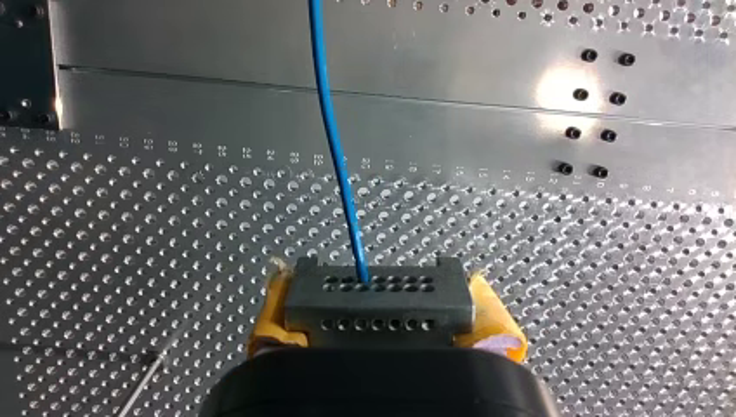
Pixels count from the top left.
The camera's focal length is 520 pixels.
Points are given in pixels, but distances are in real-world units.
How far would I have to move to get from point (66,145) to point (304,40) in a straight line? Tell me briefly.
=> Approximately 21.5 cm.
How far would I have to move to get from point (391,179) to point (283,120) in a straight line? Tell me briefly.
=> Approximately 10.2 cm.
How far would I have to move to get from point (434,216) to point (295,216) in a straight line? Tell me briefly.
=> Approximately 12.1 cm.
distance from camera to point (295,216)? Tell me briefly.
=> Estimated at 45.2 cm.
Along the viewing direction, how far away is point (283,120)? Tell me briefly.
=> Maybe 42.7 cm.
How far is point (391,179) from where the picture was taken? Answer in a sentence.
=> It's roughly 44.3 cm from the lens.
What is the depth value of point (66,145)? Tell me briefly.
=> 43.2 cm or so.
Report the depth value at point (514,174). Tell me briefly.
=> 44.2 cm, roughly.
